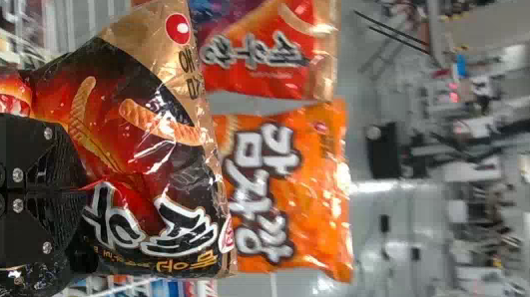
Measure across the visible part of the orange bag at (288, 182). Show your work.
Real size ≈ 13.7 cm
Edges: (280, 115), (300, 266)
Apparent size = √((300 − 280)² + (266 − 115)²) = 152 px
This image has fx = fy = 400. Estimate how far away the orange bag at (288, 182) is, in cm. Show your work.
Distance from the camera = focal length × real size / apparent size = 400 × 13.7 / 152 = 36.1 cm
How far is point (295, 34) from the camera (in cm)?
34.6
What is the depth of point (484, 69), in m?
5.216
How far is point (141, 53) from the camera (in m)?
0.194
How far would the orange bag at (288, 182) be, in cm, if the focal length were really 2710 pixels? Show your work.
Distance from the camera = focal length × real size / apparent size = 2710 × 13.7 / 152 = 244.3 cm
